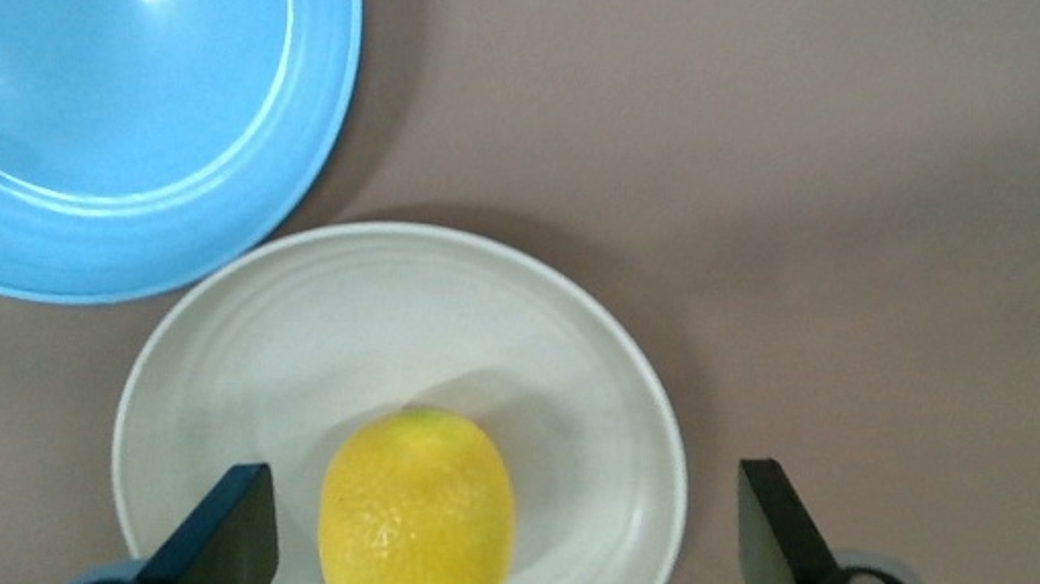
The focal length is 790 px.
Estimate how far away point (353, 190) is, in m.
0.262
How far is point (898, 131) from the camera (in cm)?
25.1
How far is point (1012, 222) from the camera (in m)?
0.258
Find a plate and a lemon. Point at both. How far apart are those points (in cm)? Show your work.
Plate: at (344, 324), depth ≈ 26.7 cm
Lemon: at (418, 503), depth ≈ 23.9 cm
Offset across the image ≈ 5.8 cm
Depth offset = 26.7 - 23.9 = 2.8 cm
Total distance = sqrt(offset across the image^2 + depth offset^2) = sqrt(5.8^2 + 2.8^2) = 6.4 cm
